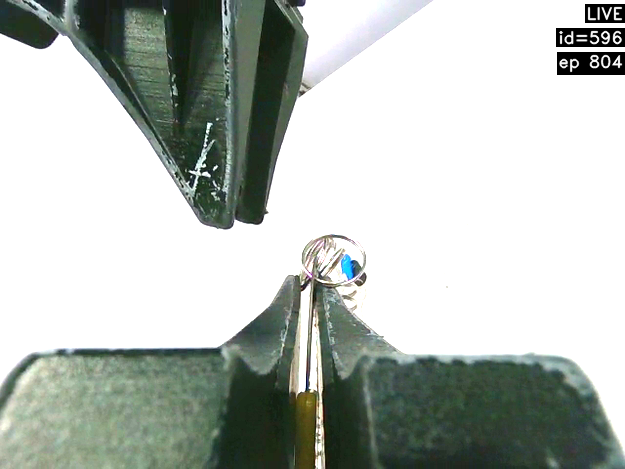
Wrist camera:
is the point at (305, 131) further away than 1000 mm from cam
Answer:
no
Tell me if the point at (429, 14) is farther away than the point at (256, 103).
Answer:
yes
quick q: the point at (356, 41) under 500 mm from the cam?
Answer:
no
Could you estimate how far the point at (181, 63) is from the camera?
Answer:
approximately 123 mm
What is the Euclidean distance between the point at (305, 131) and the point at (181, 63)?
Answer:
approximately 726 mm
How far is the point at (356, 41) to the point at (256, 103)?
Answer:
approximately 758 mm
